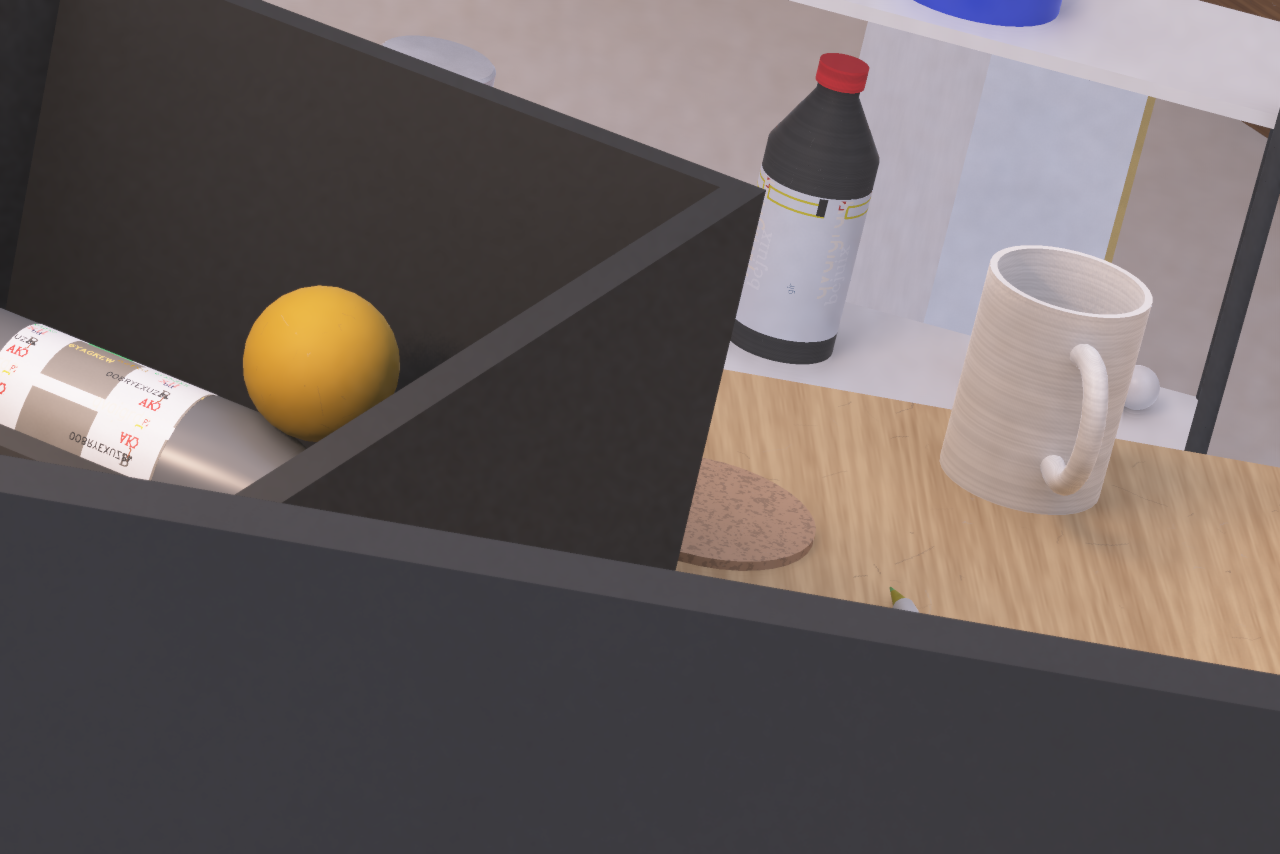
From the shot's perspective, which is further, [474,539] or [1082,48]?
[1082,48]

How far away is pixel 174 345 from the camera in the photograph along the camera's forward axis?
2.056 metres

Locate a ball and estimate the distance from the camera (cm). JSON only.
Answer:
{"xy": [319, 361], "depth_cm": 190.3}

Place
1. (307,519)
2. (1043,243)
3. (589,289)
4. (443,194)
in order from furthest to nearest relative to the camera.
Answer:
(1043,243) → (443,194) → (589,289) → (307,519)

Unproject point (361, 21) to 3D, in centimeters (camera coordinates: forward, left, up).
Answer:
(504.5, 26.1, 37.9)

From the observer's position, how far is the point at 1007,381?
2.136 m

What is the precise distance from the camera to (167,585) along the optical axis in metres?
1.282

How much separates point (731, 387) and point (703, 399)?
24.1 centimetres

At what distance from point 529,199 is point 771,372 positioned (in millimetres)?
1261

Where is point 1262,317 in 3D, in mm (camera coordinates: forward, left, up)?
(4847, -560, 98)

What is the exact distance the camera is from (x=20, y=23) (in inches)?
79.06

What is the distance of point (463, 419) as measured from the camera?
1745mm

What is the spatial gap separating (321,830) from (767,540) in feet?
2.526

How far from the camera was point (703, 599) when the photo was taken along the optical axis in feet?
4.255

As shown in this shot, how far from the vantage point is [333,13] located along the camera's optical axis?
16.562ft

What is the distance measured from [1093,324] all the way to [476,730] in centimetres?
85.4

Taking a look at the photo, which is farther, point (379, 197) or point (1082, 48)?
point (1082, 48)

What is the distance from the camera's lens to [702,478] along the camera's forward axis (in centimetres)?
210.8
